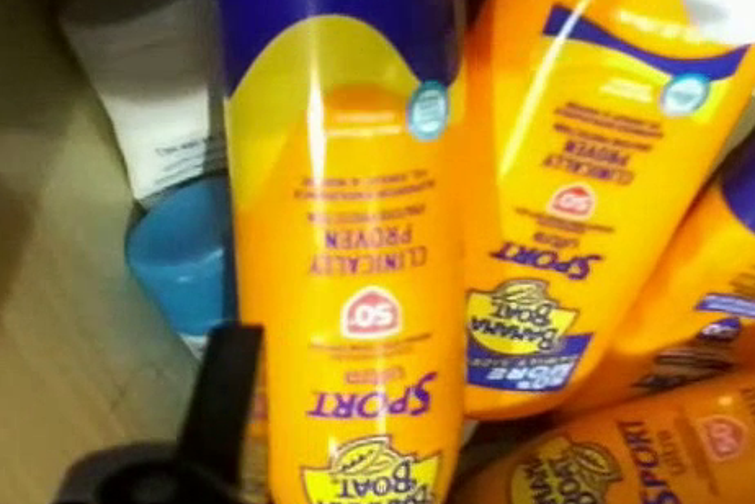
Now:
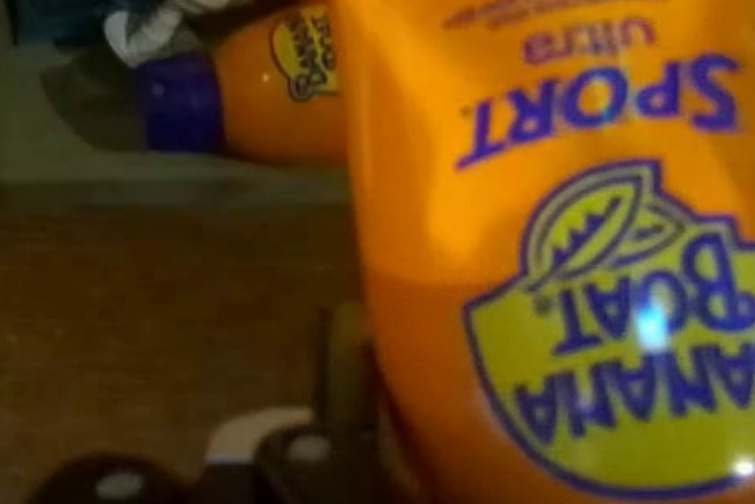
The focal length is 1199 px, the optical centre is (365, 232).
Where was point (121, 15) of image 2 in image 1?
hidden
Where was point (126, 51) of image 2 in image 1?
hidden
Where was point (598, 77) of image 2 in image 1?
moved
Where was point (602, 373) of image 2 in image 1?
moved
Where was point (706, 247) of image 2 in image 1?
moved
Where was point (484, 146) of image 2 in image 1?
moved
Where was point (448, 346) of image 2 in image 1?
moved
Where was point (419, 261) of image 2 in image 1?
moved
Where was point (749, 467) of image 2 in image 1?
moved
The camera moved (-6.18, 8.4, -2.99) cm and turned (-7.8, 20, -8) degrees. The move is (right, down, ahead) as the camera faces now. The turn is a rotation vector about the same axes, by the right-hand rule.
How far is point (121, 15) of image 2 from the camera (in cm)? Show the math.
Same point in image 1: hidden, so can't triangulate
Estimated depth: about 41.6 cm
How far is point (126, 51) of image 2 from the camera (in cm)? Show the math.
Same point in image 1: hidden, so can't triangulate
Estimated depth: about 41.2 cm
